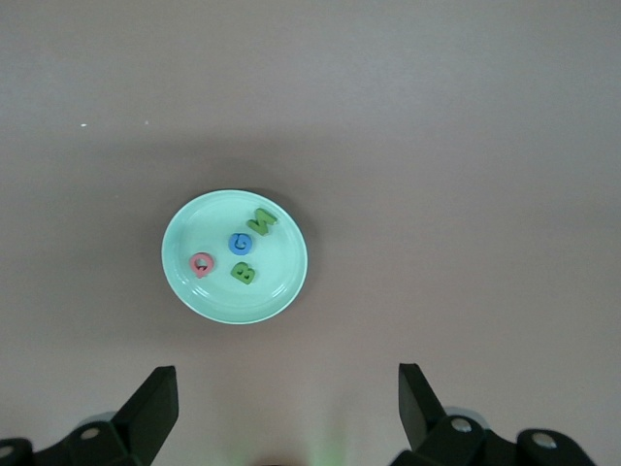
> What distance separates the spot at pixel (x=285, y=251) from the camera?
Options: 53.3 cm | 91.0 cm
53.3 cm
> distance the spot at pixel (x=153, y=289) and the spot at pixel (x=51, y=248)
Options: 3.5 cm | 15.3 cm | 7.3 cm | 32.3 cm
15.3 cm
> Give me the depth of the spot at pixel (x=603, y=238).
Options: 32.4 cm | 19.6 cm | 88.0 cm | 53.4 cm
53.4 cm
> Which object, the spot at pixel (x=174, y=394) or the spot at pixel (x=183, y=237), has more distance to the camera?
Options: the spot at pixel (x=183, y=237) | the spot at pixel (x=174, y=394)
the spot at pixel (x=183, y=237)
> I need the actual distance from the spot at pixel (x=603, y=238) to the spot at pixel (x=183, y=237), not the on-screen one.
Options: 32.3 cm | 59.7 cm
59.7 cm
> Does the spot at pixel (x=153, y=289) fall at a range of less than 90 cm from the camera?
Options: No | Yes
Yes
> Estimate depth: the spot at pixel (x=51, y=248).
Options: 53.4 cm | 33.3 cm | 20.7 cm
53.4 cm
> i need the depth for the spot at pixel (x=555, y=159)
Options: 89.3 cm | 49.8 cm
49.8 cm
